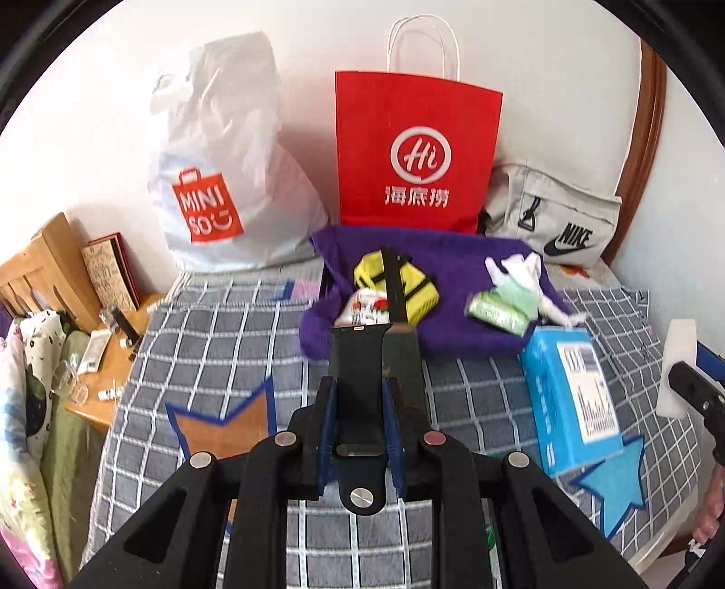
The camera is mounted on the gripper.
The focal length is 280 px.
**Question:** If I'm looking through this camera, how far away is the point at column 432, row 135? Answer in inches. Number only.
**Answer:** 12.0

**Question:** If I'm looking through this camera, how far away is the point at column 301, row 214? Answer in inches. Number only.
**Answer:** 14.1

**Question:** If I'm looking through this camera, how far away is the point at column 233, row 417? Answer in inches. Number only.
**Answer:** 9.7

**Question:** If I'm looking through this camera, how far away is the point at column 430, row 488? Answer in inches. Number only.
**Answer:** 2.5

**Question:** If I'm looking through this camera, how far away is the point at column 346, row 98? Answer in inches. Number only.
**Answer:** 10.7

**Question:** If I'm looking through this camera, how far away is the point at column 171, row 326? Answer in inches. Number only.
**Answer:** 12.3

**Question:** From the camera, how far is the point at column 254, row 274? Answer in inches. Number only.
**Answer:** 15.2

